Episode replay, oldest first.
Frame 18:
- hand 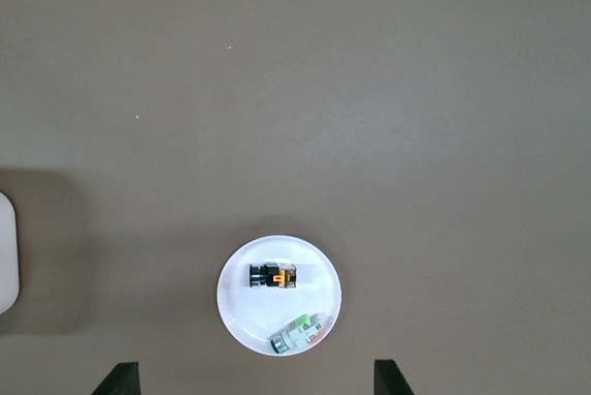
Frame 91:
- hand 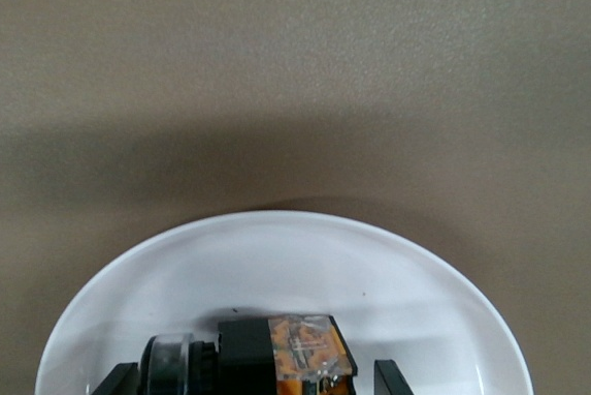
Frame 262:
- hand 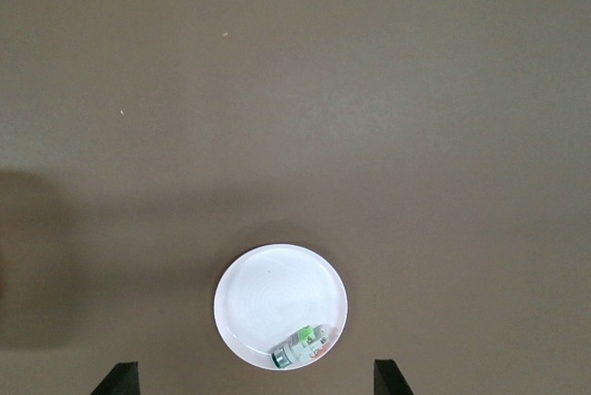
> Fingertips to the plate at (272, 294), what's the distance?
40.0cm
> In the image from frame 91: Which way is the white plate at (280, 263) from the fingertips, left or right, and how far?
right by 1.0cm
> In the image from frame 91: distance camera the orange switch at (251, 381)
12.0cm
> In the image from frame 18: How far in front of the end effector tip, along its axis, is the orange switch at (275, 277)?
39.6cm
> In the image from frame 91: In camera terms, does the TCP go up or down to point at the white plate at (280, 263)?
up
